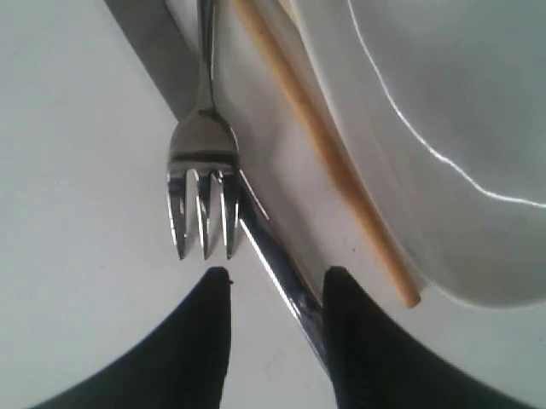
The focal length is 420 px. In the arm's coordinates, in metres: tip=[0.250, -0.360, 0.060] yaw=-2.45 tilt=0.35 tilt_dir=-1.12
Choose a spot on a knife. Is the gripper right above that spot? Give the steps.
Knife: pixel (271, 243)
Where the gripper would land: (269, 273)
Offset right in the image ≈ 0.001 m
Offset up in the image ≈ 0.011 m
Image right, in the arm's axes = (cos(yaw), sin(yaw)) = (cos(-2.45), sin(-2.45)) = (-0.770, -0.638)
Image up, in the arm's axes = (-sin(yaw), cos(yaw)) = (0.638, -0.770)
Move = offset right * image right + offset up * image up = 0.001 * (-0.770, -0.638) + 0.011 * (0.638, -0.770) = (0.006, -0.009) m
Goal = tip + move = (0.250, -0.360) + (0.006, -0.009) = (0.256, -0.369) m
Distance to move = sqrt(0.006^2 + (-0.009)^2) = 0.011 m
Lined up (within 0.02 m)? 0.011 < 0.02, so yes
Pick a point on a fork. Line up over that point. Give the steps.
Fork: pixel (203, 163)
Where the gripper would land: (269, 273)
Offset right in the image ≈ -0.022 m
Offset up in the image ≈ 0.039 m
Image right, in the arm's axes = (cos(yaw), sin(yaw)) = (cos(-2.45), sin(-2.45)) = (-0.770, -0.638)
Image up, in the arm's axes = (-sin(yaw), cos(yaw)) = (0.638, -0.770)
Move = offset right * image right + offset up * image up = -0.022 * (-0.770, -0.638) + 0.039 * (0.638, -0.770) = (0.042, -0.016) m
Goal = tip + move = (0.250, -0.360) + (0.042, -0.016) = (0.292, -0.376) m
Distance to move = sqrt(0.042^2 + (-0.016)^2) = 0.045 m
Lined up to begin with (within 0.02 m)? 0.045 >= 0.02, so no
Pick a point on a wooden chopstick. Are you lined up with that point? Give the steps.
Wooden chopstick: pixel (328, 149)
Where the gripper would land: (269, 273)
Offset right in the image ≈ 0.021 m
Offset up in the image ≈ 0.045 m
Image right, in the arm's axes = (cos(yaw), sin(yaw)) = (cos(-2.45), sin(-2.45)) = (-0.770, -0.638)
Image up, in the arm's axes = (-sin(yaw), cos(yaw)) = (0.638, -0.770)
Move = offset right * image right + offset up * image up = 0.021 * (-0.770, -0.638) + 0.045 * (0.638, -0.770) = (0.013, -0.048) m
Goal = tip + move = (0.250, -0.360) + (0.013, -0.048) = (0.263, -0.408) m
Distance to move = sqrt(0.013^2 + (-0.048)^2) = 0.050 m
Lined up (within 0.02 m)? 0.050 >= 0.02, so no
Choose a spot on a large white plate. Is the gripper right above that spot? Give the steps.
Large white plate: pixel (444, 119)
Where the gripper would land: (269, 273)
Offset right in the image ≈ 0.064 m
Offset up in the image ≈ 0.055 m
Image right, in the arm's axes = (cos(yaw), sin(yaw)) = (cos(-2.45), sin(-2.45)) = (-0.770, -0.638)
Image up, in the arm's axes = (-sin(yaw), cos(yaw)) = (0.638, -0.770)
Move = offset right * image right + offset up * image up = 0.064 * (-0.770, -0.638) + 0.055 * (0.638, -0.770) = (-0.014, -0.083) m
Goal = tip + move = (0.250, -0.360) + (-0.014, -0.083) = (0.236, -0.443) m
Distance to move = sqrt((-0.014)^2 + (-0.083)^2) = 0.084 m
Lined up (within 0.02 m)? 0.084 >= 0.02, so no
